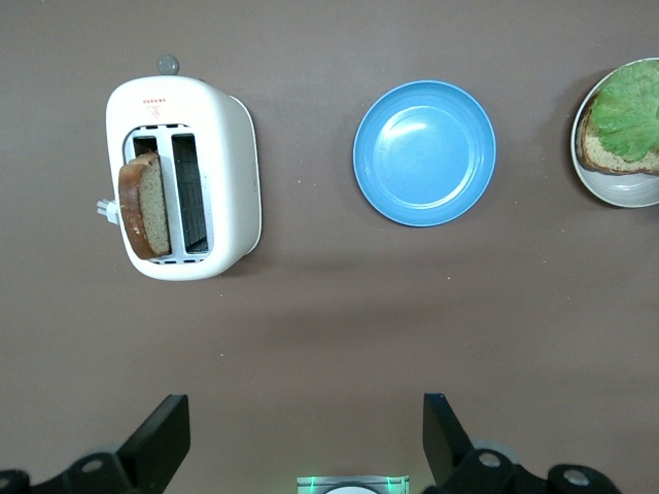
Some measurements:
Determine the length of the bread slice at pixel (142, 206). -> Around 4.0 in
how far away is the toaster at pixel (175, 117) from the bread slice at pixel (142, 206) -> Around 4.0 in
Depth to the toaster at pixel (175, 117), please. -> Around 16.2 in
